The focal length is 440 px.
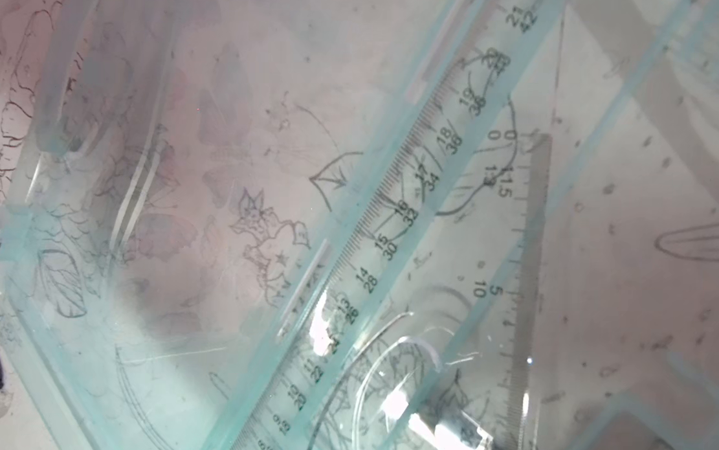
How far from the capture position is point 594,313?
3.69 inches

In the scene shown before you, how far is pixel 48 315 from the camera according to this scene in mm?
226

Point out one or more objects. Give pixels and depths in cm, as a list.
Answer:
- straight ruler [419, 171]: 12.0 cm
- set square [529, 258]: 10.3 cm
- round protractor [384, 393]: 12.4 cm

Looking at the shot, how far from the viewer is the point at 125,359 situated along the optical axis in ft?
0.629

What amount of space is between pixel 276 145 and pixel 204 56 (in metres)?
0.049

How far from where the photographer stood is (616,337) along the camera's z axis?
0.091m

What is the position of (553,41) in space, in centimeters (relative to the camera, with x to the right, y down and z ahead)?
(4.8, -4.2, 10.1)

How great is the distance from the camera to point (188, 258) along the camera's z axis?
17.3 centimetres

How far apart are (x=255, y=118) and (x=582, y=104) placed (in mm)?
105

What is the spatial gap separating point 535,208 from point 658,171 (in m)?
0.028

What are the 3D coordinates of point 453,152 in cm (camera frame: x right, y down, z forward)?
(2.6, -1.8, 11.5)

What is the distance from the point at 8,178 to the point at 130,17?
4.50 inches

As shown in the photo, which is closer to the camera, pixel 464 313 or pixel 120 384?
pixel 464 313

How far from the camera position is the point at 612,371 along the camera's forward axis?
0.298 feet

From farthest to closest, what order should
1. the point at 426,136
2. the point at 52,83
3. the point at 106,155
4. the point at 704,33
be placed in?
the point at 52,83 > the point at 106,155 > the point at 426,136 > the point at 704,33

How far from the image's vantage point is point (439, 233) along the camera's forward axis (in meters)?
0.116

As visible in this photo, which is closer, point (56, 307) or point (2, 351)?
point (56, 307)

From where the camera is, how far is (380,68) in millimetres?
129
